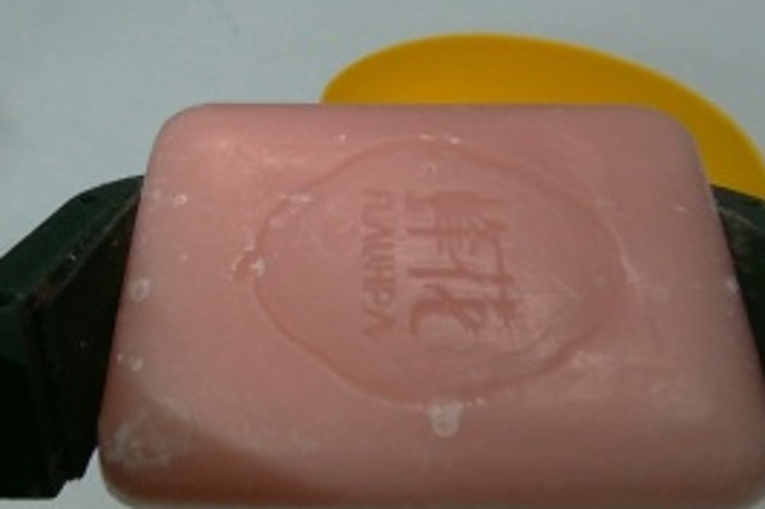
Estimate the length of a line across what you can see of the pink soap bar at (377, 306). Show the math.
Physical span ≈ 7.3 cm
Opposite edges: (123, 305), (741, 309)
Apparent span = √((741 − 123)² + (309 − 305)²) = 618 px
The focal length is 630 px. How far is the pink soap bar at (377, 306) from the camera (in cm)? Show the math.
Depth = focal length × physical span / apparent span = 630 × 7.3 / 618 = 7.4 cm
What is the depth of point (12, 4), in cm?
38.6
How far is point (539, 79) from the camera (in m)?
0.200
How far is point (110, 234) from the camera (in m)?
0.079
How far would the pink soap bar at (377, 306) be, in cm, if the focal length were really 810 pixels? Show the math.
Depth = focal length × physical span / apparent span = 810 × 7.3 / 618 = 9.6 cm
